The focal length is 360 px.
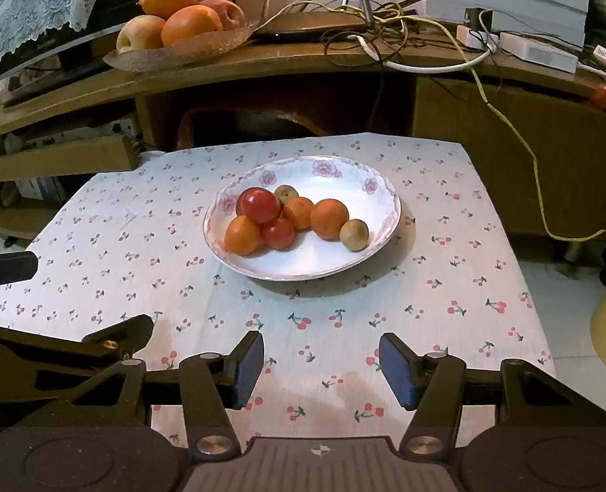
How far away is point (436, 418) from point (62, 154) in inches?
26.14

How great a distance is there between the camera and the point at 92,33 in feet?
1.89

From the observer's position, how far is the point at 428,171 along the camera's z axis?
40.4 centimetres

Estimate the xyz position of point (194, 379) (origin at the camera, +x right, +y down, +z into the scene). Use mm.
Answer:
(-27, 33, 82)

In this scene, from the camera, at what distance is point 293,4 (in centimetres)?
58.0

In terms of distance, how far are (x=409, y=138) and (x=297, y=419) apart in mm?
388

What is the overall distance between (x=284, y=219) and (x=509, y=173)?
1.173 feet

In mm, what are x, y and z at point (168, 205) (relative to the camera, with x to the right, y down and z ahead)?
(-163, -49, 413)

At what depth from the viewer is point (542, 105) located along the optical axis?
386 mm

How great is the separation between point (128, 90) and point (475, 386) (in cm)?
52.8

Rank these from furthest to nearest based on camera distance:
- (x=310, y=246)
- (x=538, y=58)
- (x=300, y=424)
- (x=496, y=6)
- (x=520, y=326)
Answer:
1. (x=496, y=6)
2. (x=538, y=58)
3. (x=310, y=246)
4. (x=520, y=326)
5. (x=300, y=424)

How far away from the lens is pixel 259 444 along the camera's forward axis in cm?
5.6

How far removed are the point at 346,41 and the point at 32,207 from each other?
842mm

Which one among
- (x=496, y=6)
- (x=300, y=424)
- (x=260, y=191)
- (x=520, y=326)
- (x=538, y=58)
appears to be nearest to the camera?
(x=300, y=424)

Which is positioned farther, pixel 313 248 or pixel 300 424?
pixel 313 248

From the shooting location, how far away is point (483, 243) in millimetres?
306

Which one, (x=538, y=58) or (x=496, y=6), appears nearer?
(x=538, y=58)

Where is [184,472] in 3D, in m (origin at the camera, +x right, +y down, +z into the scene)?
(-0.020, 0.037, 0.048)

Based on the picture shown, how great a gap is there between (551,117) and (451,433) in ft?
1.67

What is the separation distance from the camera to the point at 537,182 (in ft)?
1.44

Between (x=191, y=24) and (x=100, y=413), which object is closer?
(x=100, y=413)

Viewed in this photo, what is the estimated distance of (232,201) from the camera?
1.189 ft

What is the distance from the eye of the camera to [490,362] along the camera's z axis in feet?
0.71
